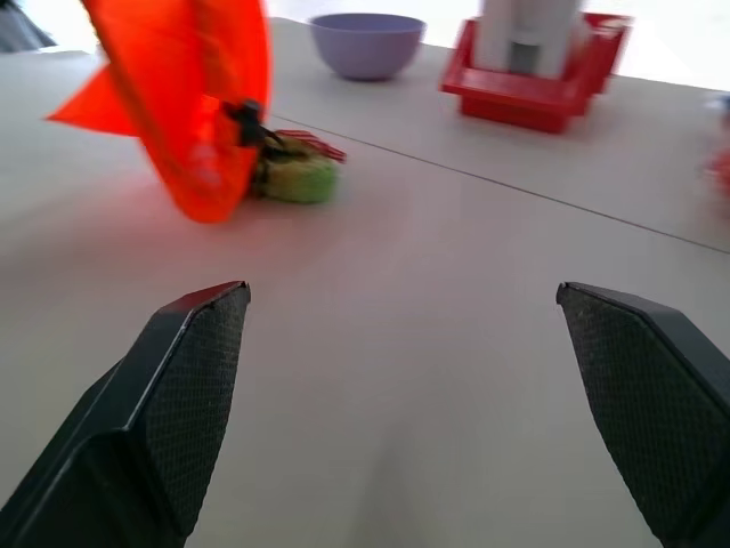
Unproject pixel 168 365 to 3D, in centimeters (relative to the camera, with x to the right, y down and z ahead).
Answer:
(-2.8, 1.3, 6.4)

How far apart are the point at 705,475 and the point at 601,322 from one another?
0.031m

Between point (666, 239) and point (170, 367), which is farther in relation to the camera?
point (666, 239)

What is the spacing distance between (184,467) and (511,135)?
0.385 metres

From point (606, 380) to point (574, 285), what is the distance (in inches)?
0.88

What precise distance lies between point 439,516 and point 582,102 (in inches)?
15.25

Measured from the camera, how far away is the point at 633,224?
266 mm

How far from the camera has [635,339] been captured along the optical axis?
0.074m

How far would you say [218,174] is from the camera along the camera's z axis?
246 mm

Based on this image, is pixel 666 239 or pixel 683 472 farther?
pixel 666 239

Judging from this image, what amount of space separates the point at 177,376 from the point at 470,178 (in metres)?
0.284

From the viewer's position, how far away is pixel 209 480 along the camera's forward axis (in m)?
0.074

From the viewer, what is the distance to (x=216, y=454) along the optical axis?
0.078 meters

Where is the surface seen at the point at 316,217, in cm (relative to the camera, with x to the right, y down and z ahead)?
(-2.6, -3.3, 26.7)

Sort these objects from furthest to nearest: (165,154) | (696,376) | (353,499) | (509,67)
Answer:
(509,67) → (165,154) → (353,499) → (696,376)

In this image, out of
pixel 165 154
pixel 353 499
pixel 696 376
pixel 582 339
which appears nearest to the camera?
pixel 696 376

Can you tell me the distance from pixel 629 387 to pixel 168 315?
0.255 feet

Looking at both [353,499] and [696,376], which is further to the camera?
[353,499]

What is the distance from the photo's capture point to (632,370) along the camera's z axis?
0.075m

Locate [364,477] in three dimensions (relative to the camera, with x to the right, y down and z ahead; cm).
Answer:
(0.1, 6.1, 13.4)

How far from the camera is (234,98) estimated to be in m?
0.237

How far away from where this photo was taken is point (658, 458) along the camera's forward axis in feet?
0.222

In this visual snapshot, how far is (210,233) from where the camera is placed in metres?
0.249
